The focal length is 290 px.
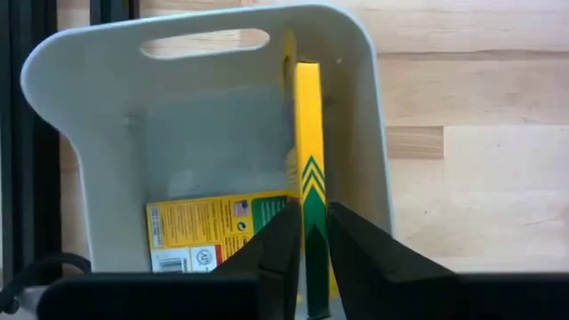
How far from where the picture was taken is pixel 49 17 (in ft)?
0.594

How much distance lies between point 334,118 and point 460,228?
0.373 ft

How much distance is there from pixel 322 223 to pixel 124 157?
0.131 meters

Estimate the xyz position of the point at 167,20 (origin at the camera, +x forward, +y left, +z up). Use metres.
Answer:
(0.109, 0.046, 0.054)

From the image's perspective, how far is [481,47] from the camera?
0.190 metres

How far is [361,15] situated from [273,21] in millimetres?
101

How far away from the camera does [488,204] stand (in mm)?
191

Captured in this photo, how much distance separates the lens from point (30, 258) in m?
0.173

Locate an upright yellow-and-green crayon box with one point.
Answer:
(308, 133)

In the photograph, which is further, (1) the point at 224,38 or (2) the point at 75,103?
(1) the point at 224,38

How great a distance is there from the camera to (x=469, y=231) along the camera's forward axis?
0.628 ft

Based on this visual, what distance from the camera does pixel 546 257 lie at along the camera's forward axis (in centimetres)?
19.2

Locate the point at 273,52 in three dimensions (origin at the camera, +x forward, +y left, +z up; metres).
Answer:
(0.145, 0.007, 0.056)

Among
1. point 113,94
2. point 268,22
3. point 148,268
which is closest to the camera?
point 268,22

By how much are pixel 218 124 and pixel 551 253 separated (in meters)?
0.239

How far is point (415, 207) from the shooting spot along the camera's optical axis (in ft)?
0.627

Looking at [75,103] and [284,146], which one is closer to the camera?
[75,103]

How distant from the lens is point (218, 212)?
0.582ft

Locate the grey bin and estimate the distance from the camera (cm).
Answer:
(107, 116), 15.4 cm
